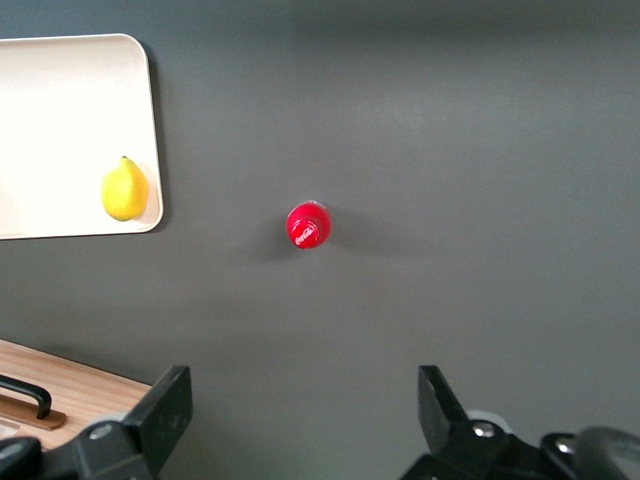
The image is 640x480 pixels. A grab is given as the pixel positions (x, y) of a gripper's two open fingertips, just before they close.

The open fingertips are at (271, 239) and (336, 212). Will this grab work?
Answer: Yes

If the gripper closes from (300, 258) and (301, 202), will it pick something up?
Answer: Yes

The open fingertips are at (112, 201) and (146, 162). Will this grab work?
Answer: No

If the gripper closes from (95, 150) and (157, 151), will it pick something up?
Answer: No

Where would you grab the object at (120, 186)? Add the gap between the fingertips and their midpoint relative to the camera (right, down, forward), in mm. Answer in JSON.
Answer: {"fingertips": [[98, 189], [159, 189]], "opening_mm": 86, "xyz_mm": [-270, -71, 529]}

